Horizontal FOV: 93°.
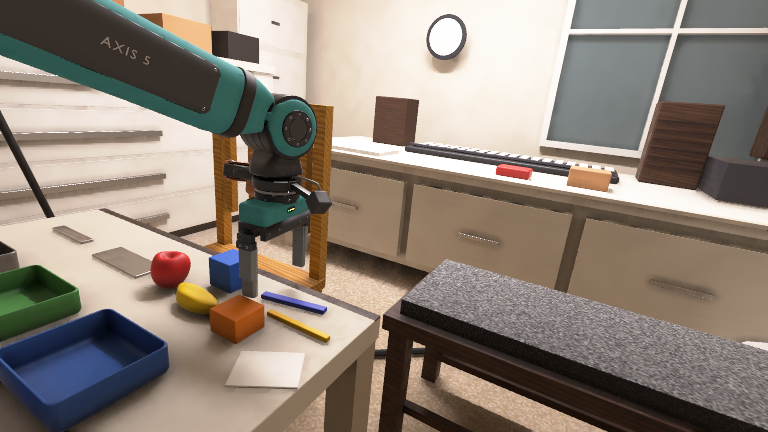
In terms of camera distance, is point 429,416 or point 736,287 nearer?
point 429,416

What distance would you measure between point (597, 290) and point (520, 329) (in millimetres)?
998

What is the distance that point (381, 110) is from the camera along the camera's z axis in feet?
9.462

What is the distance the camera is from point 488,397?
1.460 metres

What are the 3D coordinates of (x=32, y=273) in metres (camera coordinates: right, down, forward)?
(-0.528, 0.086, 0.554)

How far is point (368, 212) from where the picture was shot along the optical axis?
90.02 inches

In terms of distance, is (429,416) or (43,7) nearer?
(43,7)

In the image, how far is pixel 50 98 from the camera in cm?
190.1

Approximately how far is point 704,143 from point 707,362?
5.263 ft

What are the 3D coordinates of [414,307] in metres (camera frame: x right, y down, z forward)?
(0.088, 0.264, 1.065)

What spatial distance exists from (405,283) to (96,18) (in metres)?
2.136

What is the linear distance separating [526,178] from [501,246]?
371 millimetres

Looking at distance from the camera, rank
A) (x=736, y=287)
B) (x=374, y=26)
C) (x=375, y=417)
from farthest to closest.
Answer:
1. (x=374, y=26)
2. (x=736, y=287)
3. (x=375, y=417)

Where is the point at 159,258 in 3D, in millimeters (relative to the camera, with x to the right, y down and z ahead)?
(-350, 66, 576)

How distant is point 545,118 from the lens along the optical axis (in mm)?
2955

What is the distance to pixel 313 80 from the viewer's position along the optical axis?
4.037m

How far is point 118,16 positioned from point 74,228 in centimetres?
66.0

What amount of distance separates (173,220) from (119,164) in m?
0.528

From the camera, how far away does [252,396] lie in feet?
1.304

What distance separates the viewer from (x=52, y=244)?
0.704 metres

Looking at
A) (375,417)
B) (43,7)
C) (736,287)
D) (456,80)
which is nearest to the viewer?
(43,7)

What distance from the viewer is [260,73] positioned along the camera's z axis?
3.019 m

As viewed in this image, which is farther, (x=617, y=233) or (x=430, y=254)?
(x=430, y=254)
